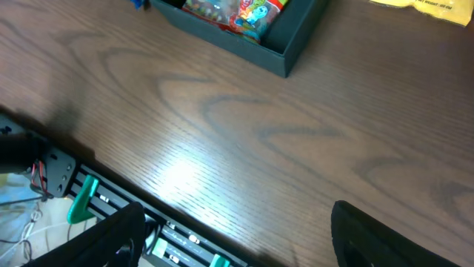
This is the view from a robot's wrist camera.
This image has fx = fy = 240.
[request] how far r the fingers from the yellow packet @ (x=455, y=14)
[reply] 36.5 centimeters
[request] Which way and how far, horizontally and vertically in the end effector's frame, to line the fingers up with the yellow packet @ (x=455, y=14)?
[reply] 25.9 centimeters to the right and 8.1 centimeters up
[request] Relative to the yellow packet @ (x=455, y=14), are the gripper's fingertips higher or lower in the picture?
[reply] lower
